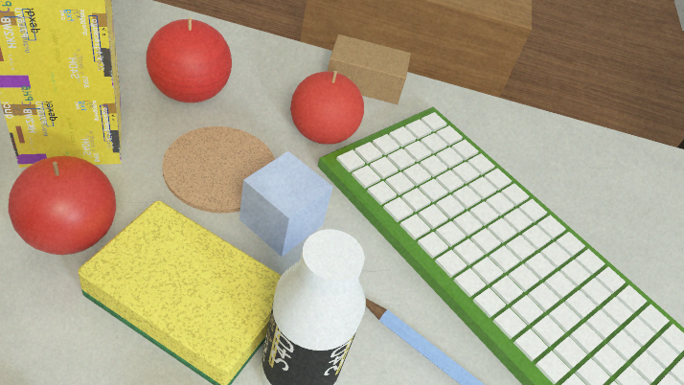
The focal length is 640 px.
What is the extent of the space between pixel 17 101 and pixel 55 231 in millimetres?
98

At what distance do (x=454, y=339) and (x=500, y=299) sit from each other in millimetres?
43

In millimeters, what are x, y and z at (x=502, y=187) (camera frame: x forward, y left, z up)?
(521, -129, 4)

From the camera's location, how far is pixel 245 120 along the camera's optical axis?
540mm

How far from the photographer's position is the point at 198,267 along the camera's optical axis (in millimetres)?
405

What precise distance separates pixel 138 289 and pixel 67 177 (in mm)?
82

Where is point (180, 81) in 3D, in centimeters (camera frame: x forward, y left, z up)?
(50.0, 12.6, 8.6)

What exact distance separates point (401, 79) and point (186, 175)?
0.683 ft

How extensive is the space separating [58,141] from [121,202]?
0.061 meters

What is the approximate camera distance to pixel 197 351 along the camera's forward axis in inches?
14.54

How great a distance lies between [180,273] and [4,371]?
0.112 m

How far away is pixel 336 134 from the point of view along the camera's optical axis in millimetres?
509

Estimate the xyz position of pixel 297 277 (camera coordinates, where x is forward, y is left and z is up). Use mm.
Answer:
(318, 22, -42)

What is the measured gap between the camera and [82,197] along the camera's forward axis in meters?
0.392

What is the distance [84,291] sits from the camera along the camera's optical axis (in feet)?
1.325

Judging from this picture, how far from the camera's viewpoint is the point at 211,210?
0.468m

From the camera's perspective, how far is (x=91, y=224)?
39.8cm

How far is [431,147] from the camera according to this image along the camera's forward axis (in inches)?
21.02
